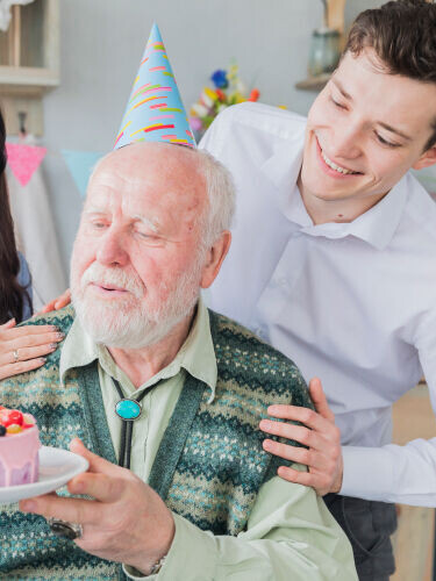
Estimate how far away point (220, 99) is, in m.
3.059
